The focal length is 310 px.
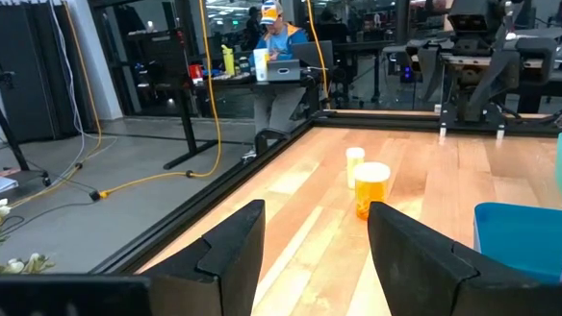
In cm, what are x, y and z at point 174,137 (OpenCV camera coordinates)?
(-130.9, -24.9, 388.7)

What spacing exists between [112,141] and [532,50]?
4.367 m

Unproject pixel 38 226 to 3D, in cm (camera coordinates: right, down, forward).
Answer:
(-171.1, 48.4, 222.8)

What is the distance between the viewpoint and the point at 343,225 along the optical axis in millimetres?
396

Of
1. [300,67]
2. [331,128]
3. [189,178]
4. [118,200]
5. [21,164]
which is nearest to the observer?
[331,128]

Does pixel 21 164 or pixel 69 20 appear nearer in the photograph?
pixel 21 164

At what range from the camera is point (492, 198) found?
41.7 cm

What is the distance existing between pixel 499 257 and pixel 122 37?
4.698 meters

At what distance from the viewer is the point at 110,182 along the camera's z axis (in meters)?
2.806

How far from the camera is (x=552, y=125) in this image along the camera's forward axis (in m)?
0.605

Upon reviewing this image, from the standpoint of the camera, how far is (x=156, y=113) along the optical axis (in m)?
4.669

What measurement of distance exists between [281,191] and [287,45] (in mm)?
2162

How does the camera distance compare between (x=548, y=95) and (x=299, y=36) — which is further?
(x=299, y=36)

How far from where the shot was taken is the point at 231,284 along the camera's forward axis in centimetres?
6.8

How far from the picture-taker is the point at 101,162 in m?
3.315

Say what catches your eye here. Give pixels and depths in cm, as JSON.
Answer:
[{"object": "white cap", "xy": [371, 171], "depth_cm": 38.7}]

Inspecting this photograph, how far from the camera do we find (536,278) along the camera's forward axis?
27.7cm

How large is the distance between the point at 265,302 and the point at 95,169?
11.140 ft
